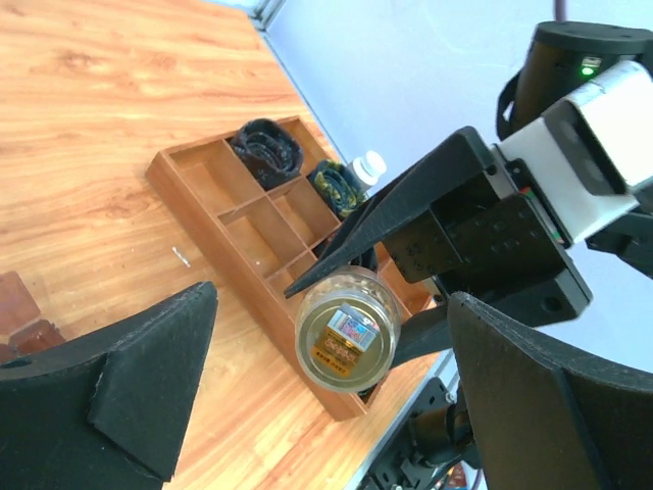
| depth order the spot at pixel x=278, y=115 vs the spot at pixel x=26, y=458 - farther | The spot at pixel x=278, y=115. |
| the spot at pixel x=229, y=290 depth beyond the spot at pixel x=62, y=351 | 350 mm. |
| far object the spot at pixel x=468, y=249 vs the spot at pixel x=219, y=59 | The spot at pixel x=219, y=59. |
| the spot at pixel x=393, y=436 distance to camera | 484 mm. |
